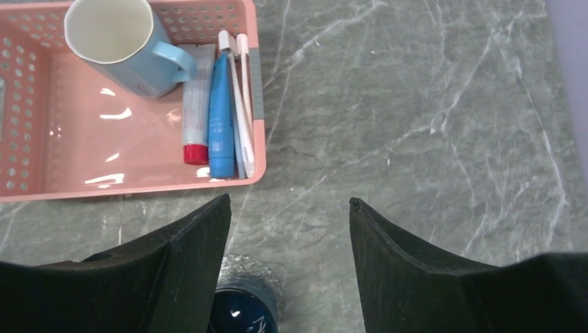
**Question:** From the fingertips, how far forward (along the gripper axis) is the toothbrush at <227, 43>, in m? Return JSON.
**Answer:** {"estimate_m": 0.26}

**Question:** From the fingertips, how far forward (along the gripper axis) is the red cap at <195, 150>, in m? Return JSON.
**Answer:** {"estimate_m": 0.16}

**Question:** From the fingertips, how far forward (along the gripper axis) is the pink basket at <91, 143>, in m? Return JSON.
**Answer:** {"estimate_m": 0.18}

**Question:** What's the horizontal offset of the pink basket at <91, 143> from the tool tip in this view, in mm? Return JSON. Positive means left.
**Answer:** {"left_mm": 257}

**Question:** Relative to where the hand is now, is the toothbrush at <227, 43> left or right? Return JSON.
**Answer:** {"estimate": "left"}

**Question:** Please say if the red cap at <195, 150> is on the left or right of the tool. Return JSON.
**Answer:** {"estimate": "left"}

